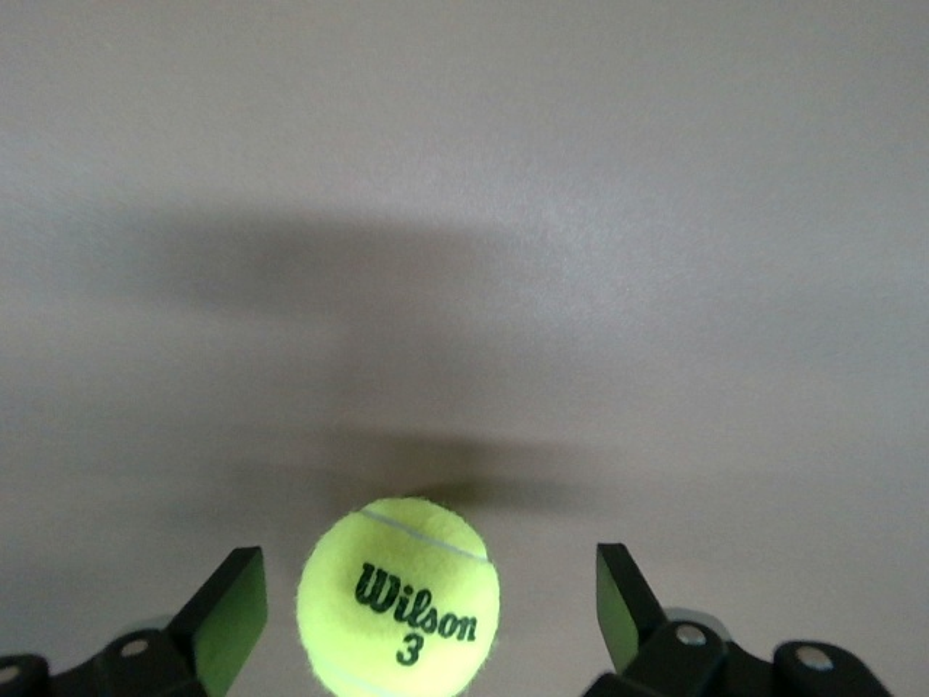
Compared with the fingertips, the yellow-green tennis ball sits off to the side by 1.0 centimetres left.
